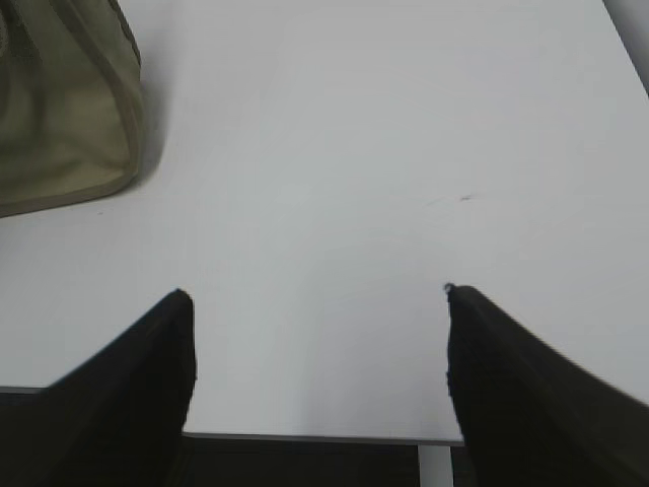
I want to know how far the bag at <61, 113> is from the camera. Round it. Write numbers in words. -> thirty-seven centimetres
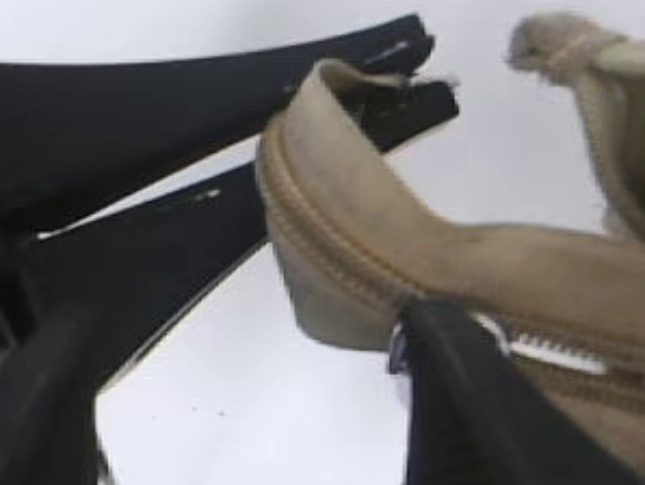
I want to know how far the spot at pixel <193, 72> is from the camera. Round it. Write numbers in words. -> fifteen centimetres
